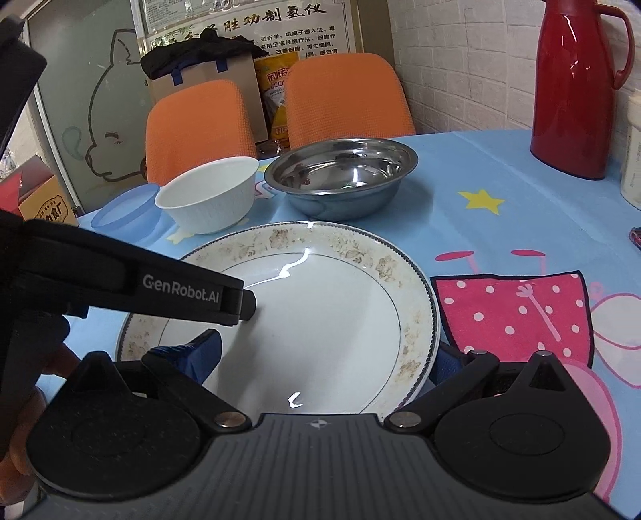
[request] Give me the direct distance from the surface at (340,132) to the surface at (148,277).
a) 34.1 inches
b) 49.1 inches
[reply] a
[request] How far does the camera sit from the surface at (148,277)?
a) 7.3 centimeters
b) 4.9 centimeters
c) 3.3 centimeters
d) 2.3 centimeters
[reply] a
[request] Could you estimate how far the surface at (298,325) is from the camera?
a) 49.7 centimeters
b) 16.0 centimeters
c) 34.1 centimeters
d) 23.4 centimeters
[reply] b
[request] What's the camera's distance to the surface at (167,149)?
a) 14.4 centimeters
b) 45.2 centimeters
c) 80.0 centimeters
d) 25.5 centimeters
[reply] c
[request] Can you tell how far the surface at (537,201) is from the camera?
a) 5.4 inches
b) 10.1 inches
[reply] b
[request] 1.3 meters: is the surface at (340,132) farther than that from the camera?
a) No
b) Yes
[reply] a
